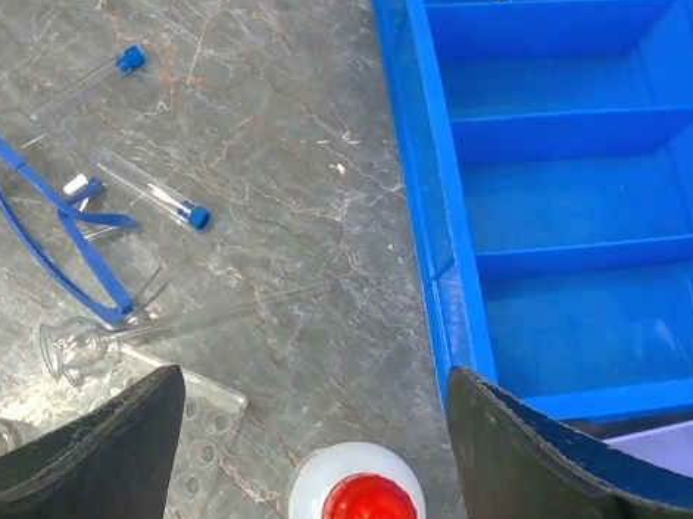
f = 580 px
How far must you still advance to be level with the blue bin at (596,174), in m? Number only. 0.244
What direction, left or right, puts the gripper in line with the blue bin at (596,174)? right
